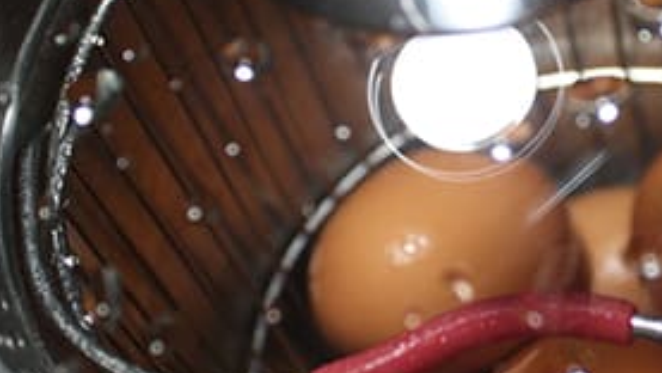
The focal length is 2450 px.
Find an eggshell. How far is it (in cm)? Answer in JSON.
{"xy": [436, 245], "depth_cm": 46.3}
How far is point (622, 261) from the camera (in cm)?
47.6
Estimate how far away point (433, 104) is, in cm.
46.0
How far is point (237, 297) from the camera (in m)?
0.484
